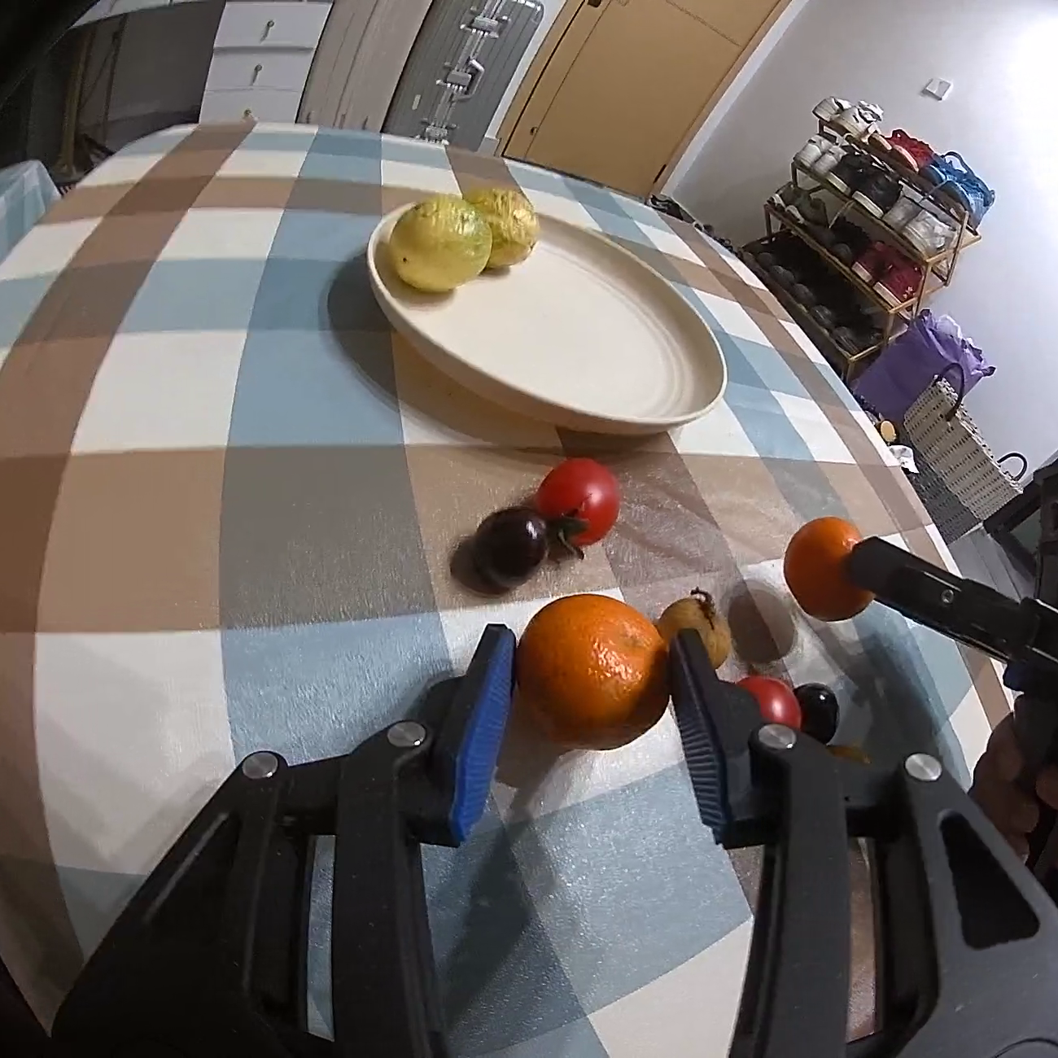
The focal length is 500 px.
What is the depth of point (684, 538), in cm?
21.1
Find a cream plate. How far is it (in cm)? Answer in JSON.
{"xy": [579, 336], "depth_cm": 26.1}
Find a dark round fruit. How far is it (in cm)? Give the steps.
Location: (512, 541)
Opposite edges: (482, 577), (536, 512)
Size in the image = √((536 − 482)² + (577 − 512)²) = 85 px
Physical size ≈ 2.6 cm
Depth = focal length × physical size / size in the image = 500 × 2.6 / 85 = 15.3 cm
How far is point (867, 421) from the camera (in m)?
0.432
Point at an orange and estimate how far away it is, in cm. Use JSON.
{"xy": [588, 662], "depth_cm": 11.3}
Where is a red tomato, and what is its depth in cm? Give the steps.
Location: (579, 490)
Opposite edges: (547, 474), (612, 526)
Size in the image = √((612 − 547)² + (526 − 474)²) = 83 px
Physical size ≈ 2.8 cm
Depth = focal length × physical size / size in the image = 500 × 2.8 / 83 = 16.9 cm
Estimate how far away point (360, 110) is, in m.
1.079
